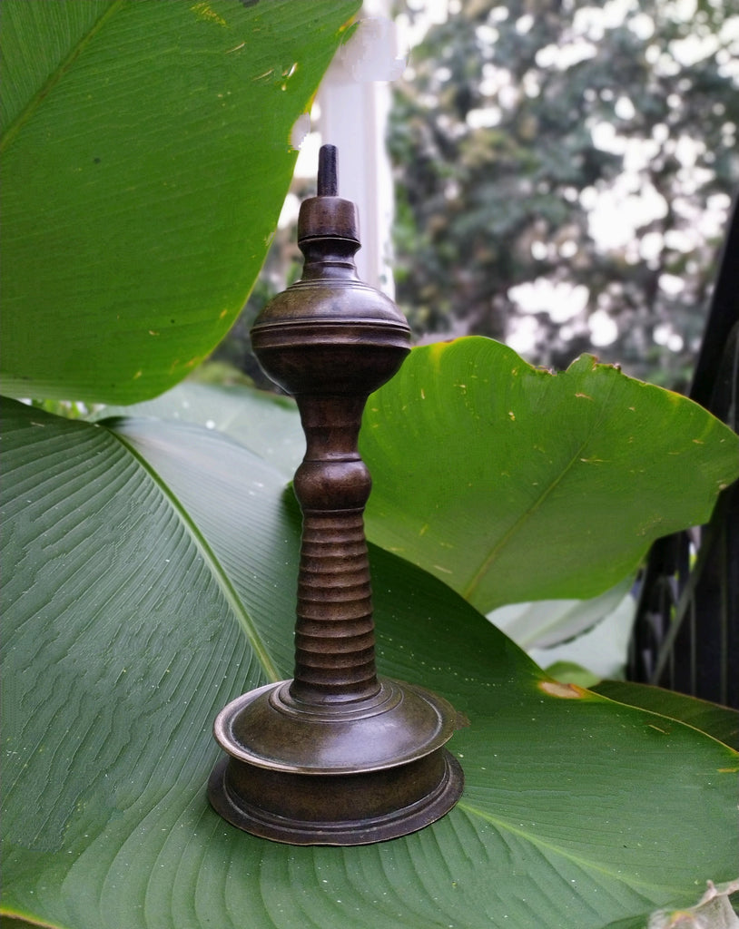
### Which is the bigger of the two objects in reality, the lamp base at (335,766) or the vintage oil lamp at (337,692)?
the vintage oil lamp

